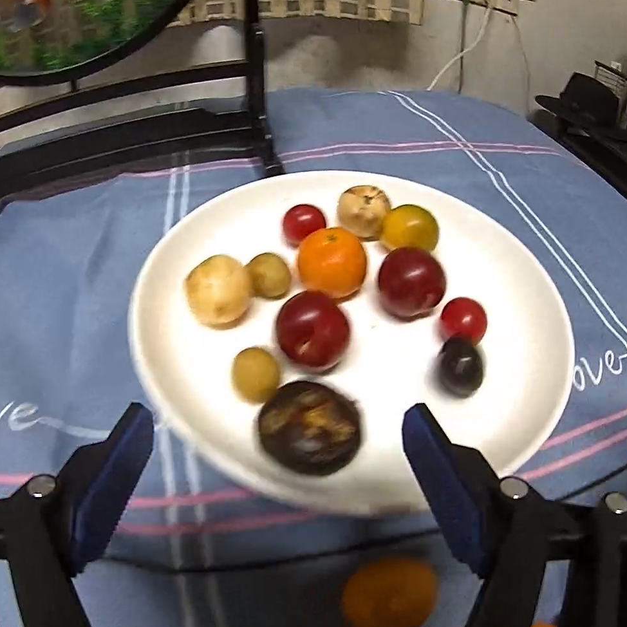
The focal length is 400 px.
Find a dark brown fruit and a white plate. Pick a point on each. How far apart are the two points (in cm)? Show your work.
Dark brown fruit: pixel (309, 429), depth ≈ 15.1 cm
White plate: pixel (534, 293), depth ≈ 21.4 cm
Gap across the image ≈ 16.2 cm
Depth gap = 21.4 - 15.1 = 6.3 cm
Straight-line distance = √(gap across the image² + depth gap²) = √(16.2² + 6.3²) = 17.4 cm
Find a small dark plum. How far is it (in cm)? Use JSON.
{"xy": [460, 367], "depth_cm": 17.5}
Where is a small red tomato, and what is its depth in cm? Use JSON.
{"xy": [463, 319], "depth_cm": 19.7}
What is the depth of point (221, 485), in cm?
16.3
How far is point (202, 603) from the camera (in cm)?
12.6
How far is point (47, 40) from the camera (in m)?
0.250
